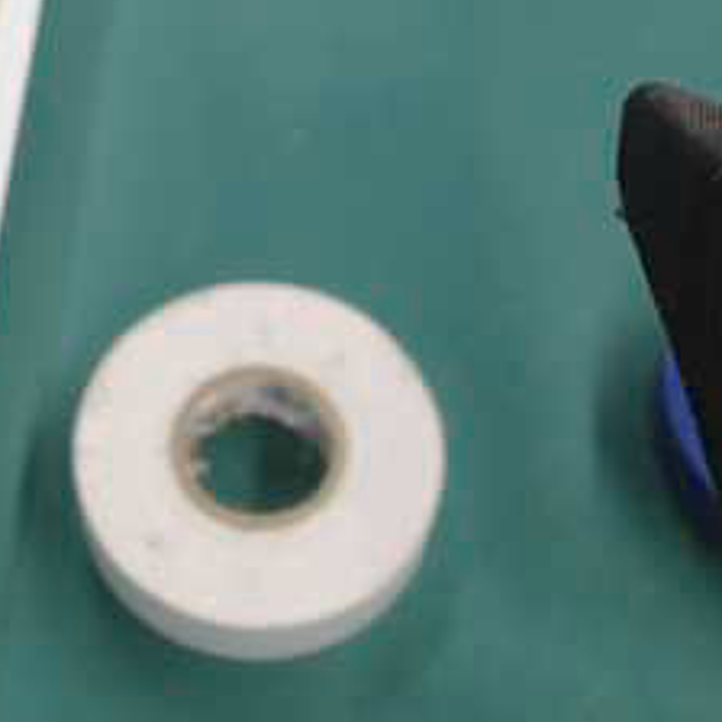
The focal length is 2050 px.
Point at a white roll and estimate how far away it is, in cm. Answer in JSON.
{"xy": [236, 585], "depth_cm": 40.4}
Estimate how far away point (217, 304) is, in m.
0.439
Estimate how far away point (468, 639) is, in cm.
41.8
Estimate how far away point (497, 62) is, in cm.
49.9
